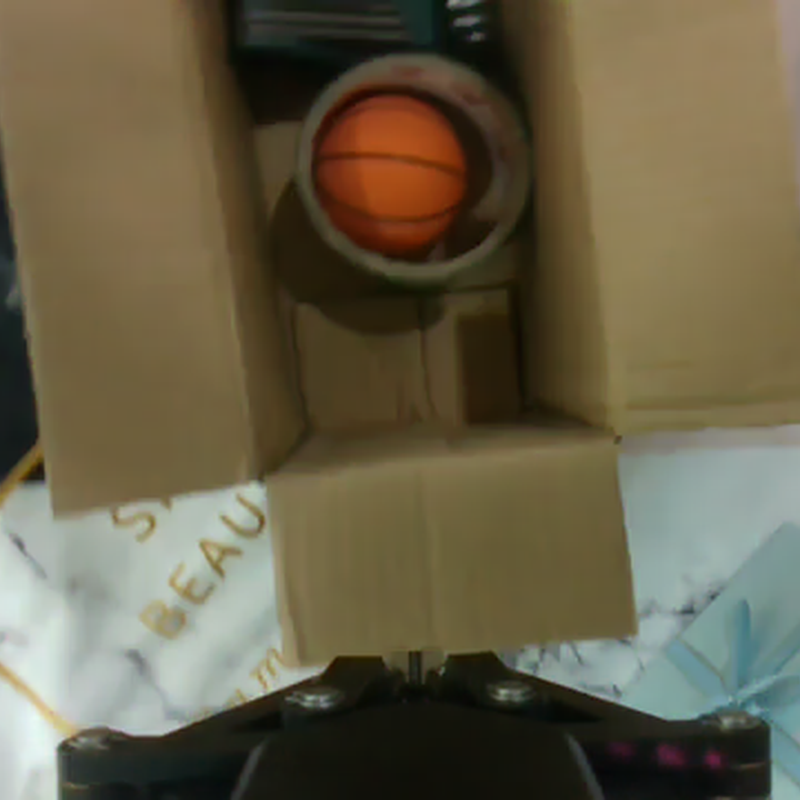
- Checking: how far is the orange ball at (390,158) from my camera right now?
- Approximately 0.368 metres
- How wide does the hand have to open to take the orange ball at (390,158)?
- Approximately 0.057 metres
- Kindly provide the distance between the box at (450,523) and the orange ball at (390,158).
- Approximately 0.147 metres
